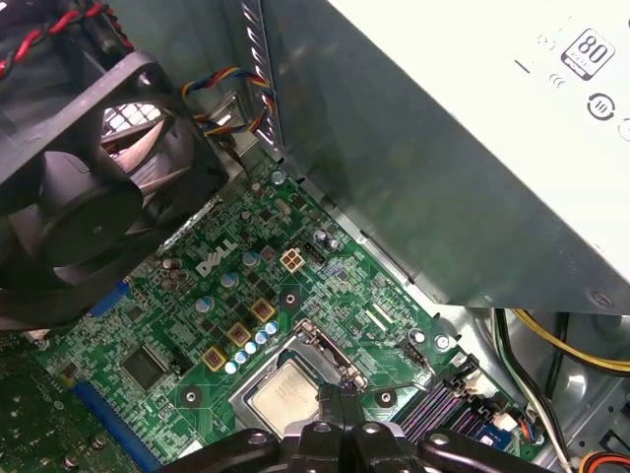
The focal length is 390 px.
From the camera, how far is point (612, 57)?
90 millimetres

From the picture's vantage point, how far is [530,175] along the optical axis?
86 millimetres

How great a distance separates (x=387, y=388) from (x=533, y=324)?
0.271 feet

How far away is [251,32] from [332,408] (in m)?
0.13

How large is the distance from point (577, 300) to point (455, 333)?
5.15 inches

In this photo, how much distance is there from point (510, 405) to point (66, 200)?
0.23 m

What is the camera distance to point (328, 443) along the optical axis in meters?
0.10

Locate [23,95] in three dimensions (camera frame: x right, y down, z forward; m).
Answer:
(-0.064, -0.032, 0.085)

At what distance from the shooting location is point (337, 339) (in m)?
0.22

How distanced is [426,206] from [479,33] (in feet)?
0.19

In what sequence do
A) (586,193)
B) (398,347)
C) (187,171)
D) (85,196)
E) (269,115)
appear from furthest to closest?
1. (398,347)
2. (269,115)
3. (187,171)
4. (85,196)
5. (586,193)

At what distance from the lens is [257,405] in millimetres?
207

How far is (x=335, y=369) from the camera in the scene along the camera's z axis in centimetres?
21.2

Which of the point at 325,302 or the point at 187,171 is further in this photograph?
the point at 325,302

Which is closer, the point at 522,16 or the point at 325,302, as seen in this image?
the point at 522,16

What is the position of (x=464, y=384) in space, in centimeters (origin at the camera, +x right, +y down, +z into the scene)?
(7.8, 7.6, 20.4)

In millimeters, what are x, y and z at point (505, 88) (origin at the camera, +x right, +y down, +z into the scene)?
(44, -35, 89)

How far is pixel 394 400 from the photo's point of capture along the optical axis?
8.44 inches

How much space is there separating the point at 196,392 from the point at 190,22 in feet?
0.58

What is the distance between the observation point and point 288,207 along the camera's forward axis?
0.23 m

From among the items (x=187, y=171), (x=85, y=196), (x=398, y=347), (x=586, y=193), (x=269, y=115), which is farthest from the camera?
(x=398, y=347)

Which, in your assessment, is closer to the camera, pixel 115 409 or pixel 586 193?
pixel 586 193

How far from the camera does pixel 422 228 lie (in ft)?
0.51
